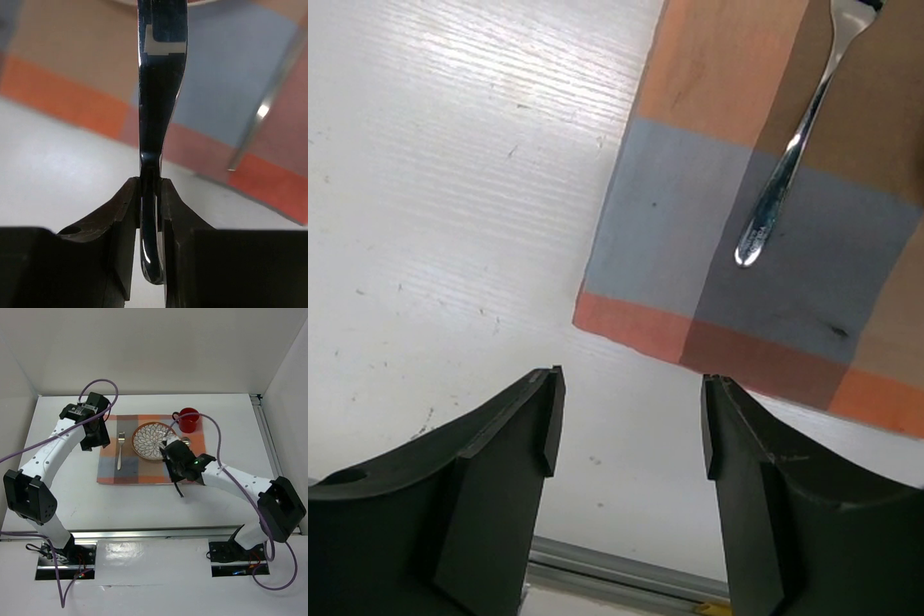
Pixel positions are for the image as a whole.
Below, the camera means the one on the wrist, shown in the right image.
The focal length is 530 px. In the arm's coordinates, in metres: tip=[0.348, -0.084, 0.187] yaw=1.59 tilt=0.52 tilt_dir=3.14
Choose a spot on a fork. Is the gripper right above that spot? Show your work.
Fork: at (790, 154)
Where the gripper would land: (638, 252)
Error right in the picture ≈ 0.083 m
Error up in the picture ≈ 0.055 m
Picture right, in the arm's axes = (cos(yaw), sin(yaw)) = (cos(1.59), sin(1.59)) = (-0.019, 1.000)
Picture up, in the arm's axes = (-sin(yaw), cos(yaw)) = (-1.000, -0.019)
Move = error right * picture right + error up * picture up = 0.083 * (-0.019, 1.000) + 0.055 * (-1.000, -0.019) = (-0.057, 0.082) m
New position = tip + move = (0.348, -0.084) + (-0.057, 0.082) = (0.291, -0.002) m
Distance to move = sqrt((-0.057)^2 + 0.082^2) = 0.100 m
Lined up (within 0.02 m)? 0.100 >= 0.02, so no
